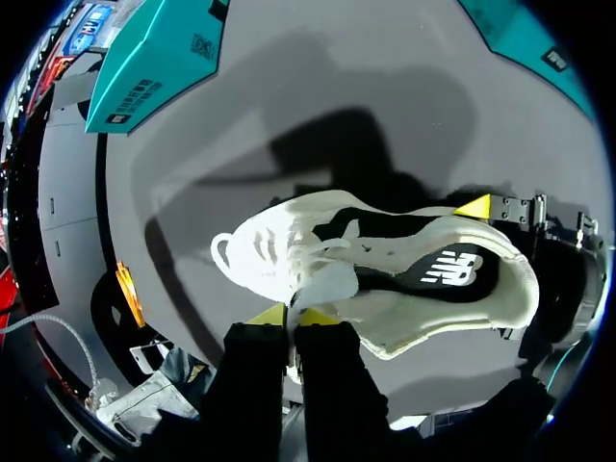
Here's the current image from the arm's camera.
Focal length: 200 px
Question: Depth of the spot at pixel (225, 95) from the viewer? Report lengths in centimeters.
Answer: 22.9 centimeters

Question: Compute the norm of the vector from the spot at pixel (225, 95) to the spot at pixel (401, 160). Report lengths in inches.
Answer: 9.6 inches

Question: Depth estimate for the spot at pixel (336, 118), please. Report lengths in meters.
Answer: 0.189 meters

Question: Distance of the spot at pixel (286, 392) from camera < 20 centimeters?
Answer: no

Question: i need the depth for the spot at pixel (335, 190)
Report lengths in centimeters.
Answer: 20.7 centimeters

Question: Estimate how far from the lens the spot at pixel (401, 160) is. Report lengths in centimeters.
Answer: 17.5 centimeters

